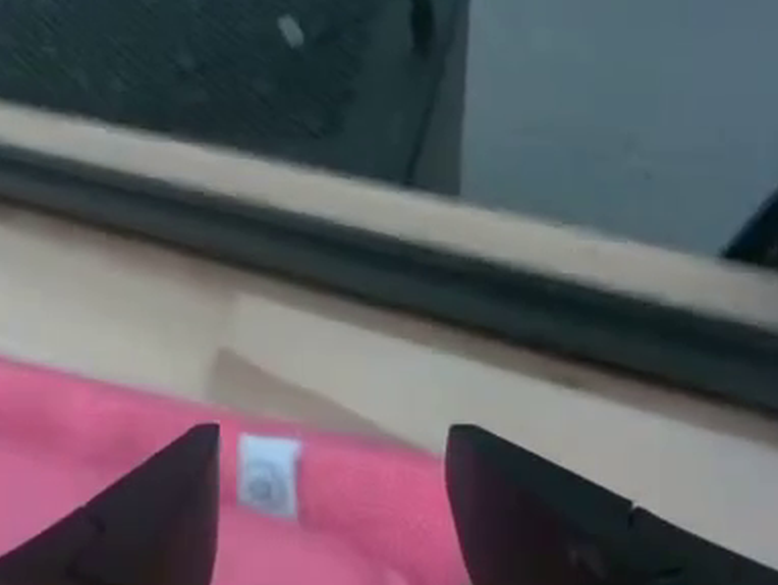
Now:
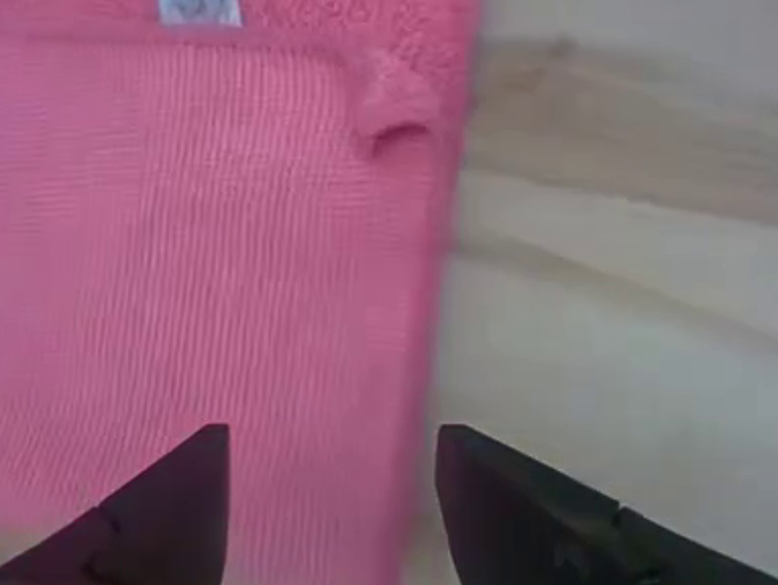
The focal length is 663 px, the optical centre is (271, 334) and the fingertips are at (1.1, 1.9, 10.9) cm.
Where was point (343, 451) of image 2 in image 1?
out of view
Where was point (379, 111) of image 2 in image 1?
out of view
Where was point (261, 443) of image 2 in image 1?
out of view
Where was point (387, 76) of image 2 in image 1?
out of view
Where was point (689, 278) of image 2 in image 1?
out of view
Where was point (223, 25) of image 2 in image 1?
[280, 511]
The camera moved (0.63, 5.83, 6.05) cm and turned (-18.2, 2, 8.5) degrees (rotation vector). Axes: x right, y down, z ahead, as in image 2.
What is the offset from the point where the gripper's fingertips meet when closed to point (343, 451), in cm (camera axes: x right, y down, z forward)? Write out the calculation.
Same point in image 1: out of view, so can't triangulate
Depth ≈ 15.6 cm
Right of the camera = (x - centre x) × depth / focal length = (343 - 271) × 15.6 / 663 = 1.7 cm
Down from the camera = (y - centre y) × depth / focal length = (451 - 334) × 15.6 / 663 = 2.8 cm
From the fingertips = (right, down, depth) - fingertips = (1.7, 2.8, 15.6) - (1.1, 1.9, 10.9) = (0.6, 0.9, 4.7) cm
Between the fingers? no
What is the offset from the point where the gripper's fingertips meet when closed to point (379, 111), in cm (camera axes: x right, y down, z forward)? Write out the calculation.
Same point in image 1: out of view, so can't triangulate
Depth ≈ 15.0 cm
Right of the camera = (x - centre x) × depth / focal length = (379 - 271) × 15.0 / 663 = 2.4 cm
Down from the camera = (y - centre y) × depth / focal length = (111 - 334) × 15.0 / 663 = -5.0 cm
From the fingertips = (right, down, depth) - fingertips = (2.4, -5.0, 15.0) - (1.1, 1.9, 10.9) = (1.3, -6.9, 4.1) cm
Between the fingers? no
